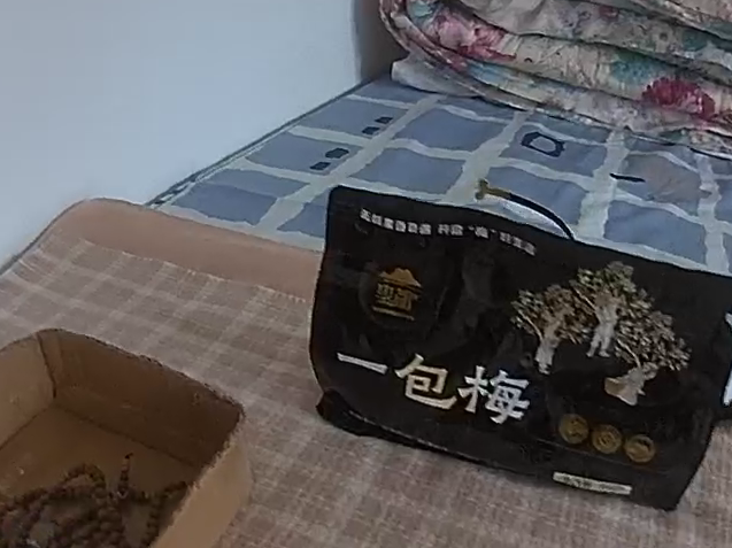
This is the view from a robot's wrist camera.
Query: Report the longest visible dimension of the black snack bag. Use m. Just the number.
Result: 0.235
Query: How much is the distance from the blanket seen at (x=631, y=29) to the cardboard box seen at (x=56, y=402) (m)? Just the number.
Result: 0.947
